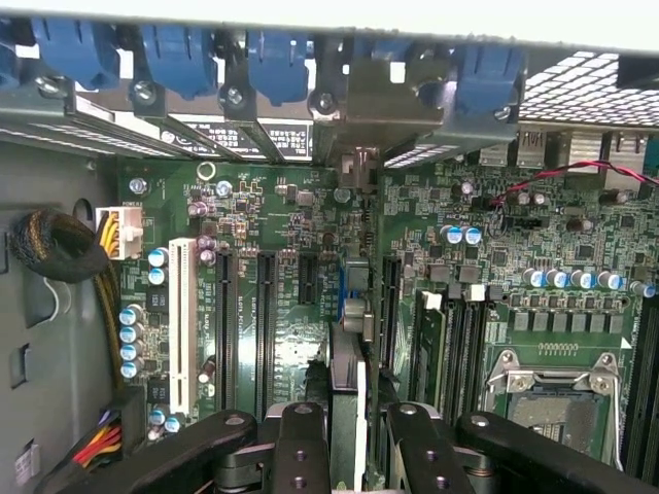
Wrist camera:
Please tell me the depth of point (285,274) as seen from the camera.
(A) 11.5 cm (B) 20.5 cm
B
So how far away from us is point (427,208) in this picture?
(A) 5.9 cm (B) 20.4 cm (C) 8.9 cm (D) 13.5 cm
B
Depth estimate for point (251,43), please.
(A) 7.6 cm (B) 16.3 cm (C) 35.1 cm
A
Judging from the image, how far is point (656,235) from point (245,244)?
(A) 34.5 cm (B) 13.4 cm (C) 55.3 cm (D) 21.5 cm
D
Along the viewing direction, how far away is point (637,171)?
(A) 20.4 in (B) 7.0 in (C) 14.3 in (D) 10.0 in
B
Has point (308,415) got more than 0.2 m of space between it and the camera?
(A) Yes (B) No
B
